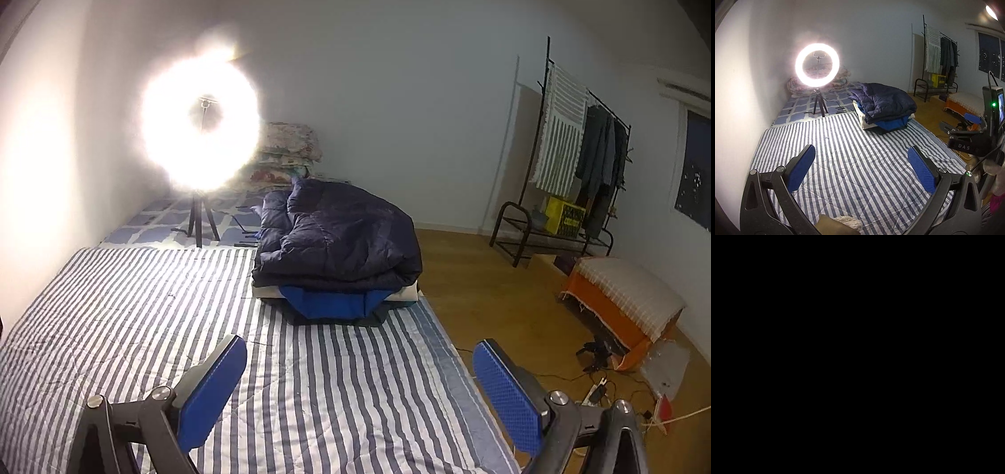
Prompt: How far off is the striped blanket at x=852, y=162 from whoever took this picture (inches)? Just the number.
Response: 15.7

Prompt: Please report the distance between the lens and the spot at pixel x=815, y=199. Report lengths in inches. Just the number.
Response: 9.8

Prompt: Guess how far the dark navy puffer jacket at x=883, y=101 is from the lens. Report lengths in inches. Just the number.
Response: 20.8

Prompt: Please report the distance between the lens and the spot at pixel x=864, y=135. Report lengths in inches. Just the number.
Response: 21.6

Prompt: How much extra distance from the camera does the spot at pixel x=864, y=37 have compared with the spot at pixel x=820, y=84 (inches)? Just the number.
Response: 32.1

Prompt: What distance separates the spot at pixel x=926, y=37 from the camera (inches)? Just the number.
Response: 53.8

